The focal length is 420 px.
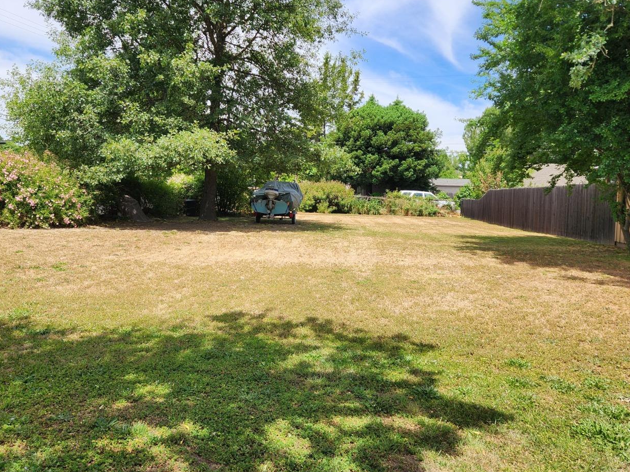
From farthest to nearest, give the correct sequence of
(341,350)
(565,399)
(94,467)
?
(341,350)
(565,399)
(94,467)

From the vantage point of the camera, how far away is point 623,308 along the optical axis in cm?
558

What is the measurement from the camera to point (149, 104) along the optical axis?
542 inches

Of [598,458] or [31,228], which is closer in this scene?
[598,458]

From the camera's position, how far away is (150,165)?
12356 millimetres

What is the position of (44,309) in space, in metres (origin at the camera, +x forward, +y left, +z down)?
(4.56, 3.03, 0.82)

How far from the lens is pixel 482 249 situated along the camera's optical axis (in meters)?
11.0

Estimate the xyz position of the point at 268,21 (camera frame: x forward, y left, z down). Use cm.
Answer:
(1387, 160, -735)

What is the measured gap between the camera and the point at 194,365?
3.35m

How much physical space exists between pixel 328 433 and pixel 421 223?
18895 millimetres

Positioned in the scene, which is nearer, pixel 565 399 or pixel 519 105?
pixel 565 399

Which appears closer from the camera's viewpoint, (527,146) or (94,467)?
(94,467)

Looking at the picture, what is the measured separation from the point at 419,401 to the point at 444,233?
13389 millimetres

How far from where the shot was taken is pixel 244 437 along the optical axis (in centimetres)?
240

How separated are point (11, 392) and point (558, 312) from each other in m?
5.62

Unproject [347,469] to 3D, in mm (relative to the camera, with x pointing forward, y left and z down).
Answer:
(2194, -160, 1185)

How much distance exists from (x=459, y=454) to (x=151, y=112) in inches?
521

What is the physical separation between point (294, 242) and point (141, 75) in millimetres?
7489

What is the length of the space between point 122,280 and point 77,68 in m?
10.6

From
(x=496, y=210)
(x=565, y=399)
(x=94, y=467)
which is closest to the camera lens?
(x=94, y=467)

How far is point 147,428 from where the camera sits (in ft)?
7.95

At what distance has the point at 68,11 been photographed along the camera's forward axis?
1322 centimetres

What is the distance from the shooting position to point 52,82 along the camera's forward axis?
1243 centimetres
